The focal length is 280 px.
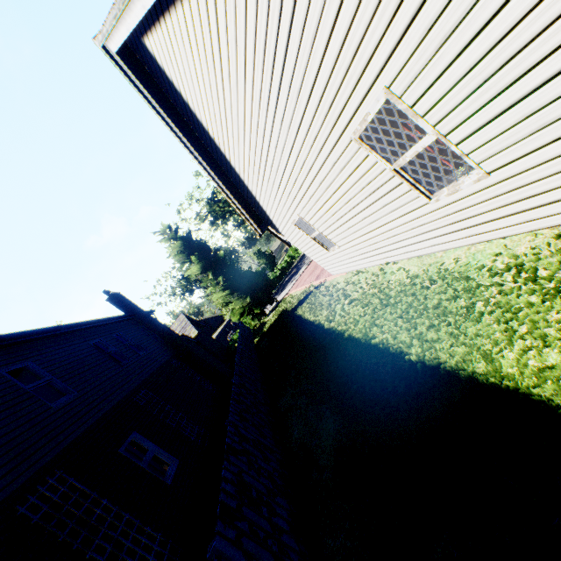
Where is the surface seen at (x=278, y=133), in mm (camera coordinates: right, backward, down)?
(-41, -5219, -2732)

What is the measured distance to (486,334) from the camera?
305 cm

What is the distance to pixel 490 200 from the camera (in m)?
3.52

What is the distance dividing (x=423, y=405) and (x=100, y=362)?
1096 cm

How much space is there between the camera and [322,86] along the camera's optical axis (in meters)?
3.66

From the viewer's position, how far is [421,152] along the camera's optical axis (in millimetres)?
4020

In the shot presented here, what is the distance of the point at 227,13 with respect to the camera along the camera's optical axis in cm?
362

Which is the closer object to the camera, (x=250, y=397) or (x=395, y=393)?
(x=395, y=393)

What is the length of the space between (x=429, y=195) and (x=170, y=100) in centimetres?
648

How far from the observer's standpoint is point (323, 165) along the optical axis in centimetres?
518

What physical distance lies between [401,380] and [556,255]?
216 cm

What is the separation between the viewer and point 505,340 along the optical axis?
2873 mm

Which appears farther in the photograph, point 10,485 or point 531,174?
point 10,485

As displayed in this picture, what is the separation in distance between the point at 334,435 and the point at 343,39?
198 inches

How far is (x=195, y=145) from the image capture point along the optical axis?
787 centimetres

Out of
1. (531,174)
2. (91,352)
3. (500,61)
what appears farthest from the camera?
(91,352)

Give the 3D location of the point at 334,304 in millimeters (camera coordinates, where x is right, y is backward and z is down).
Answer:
(1592, -8281, 712)

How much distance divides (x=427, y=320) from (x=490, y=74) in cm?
286

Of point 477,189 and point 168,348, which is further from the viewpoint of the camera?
point 168,348

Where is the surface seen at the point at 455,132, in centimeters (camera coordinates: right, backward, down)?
(191, -306, -161)

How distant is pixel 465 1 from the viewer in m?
2.13

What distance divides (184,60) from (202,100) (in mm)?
838

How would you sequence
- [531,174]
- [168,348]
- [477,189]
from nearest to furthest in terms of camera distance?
1. [531,174]
2. [477,189]
3. [168,348]
